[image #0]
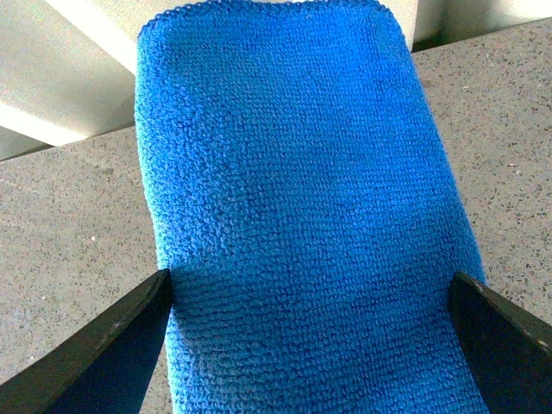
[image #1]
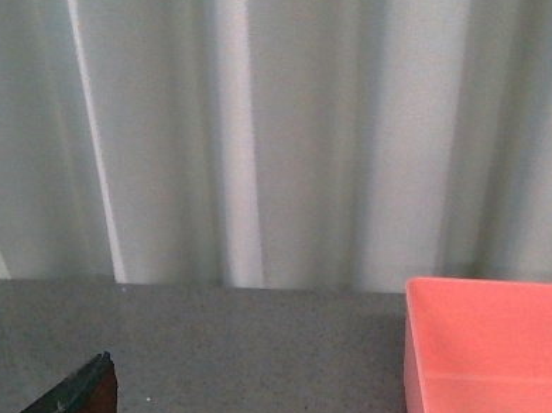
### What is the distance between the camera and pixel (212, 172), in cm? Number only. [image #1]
65.0

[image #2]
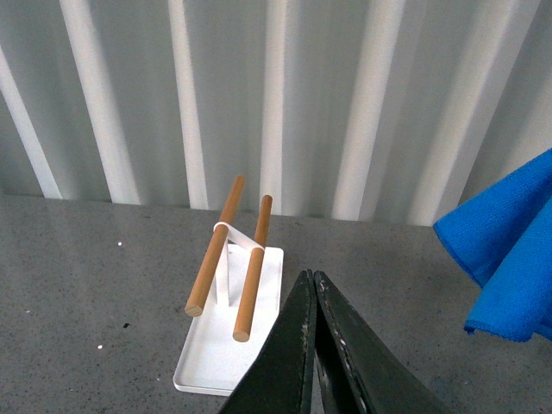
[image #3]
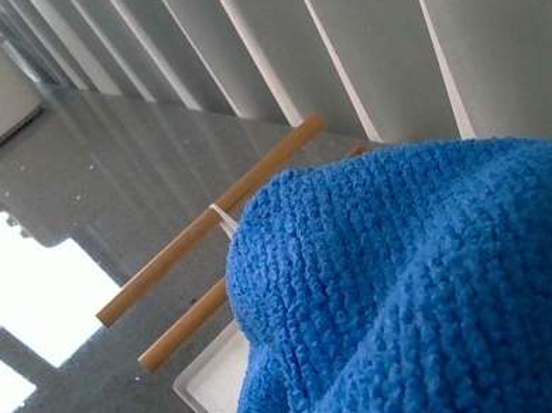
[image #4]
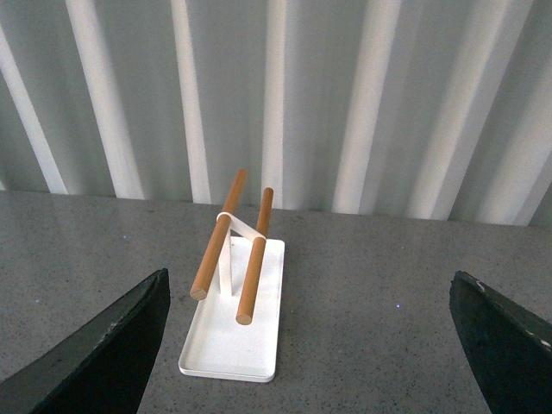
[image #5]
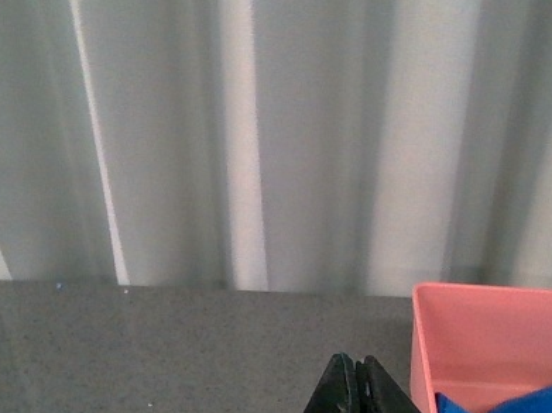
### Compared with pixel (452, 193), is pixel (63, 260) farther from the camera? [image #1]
Yes

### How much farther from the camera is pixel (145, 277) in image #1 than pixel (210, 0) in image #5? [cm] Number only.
14.0

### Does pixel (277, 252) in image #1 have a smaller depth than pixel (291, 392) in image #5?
No

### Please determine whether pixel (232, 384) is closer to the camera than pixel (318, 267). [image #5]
Yes

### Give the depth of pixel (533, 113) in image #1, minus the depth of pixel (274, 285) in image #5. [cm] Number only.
-8.8

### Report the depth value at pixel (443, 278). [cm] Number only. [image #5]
63.8

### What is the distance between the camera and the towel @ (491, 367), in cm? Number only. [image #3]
5.7

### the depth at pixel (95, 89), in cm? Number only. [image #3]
130.3

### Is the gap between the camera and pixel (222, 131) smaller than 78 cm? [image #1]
Yes

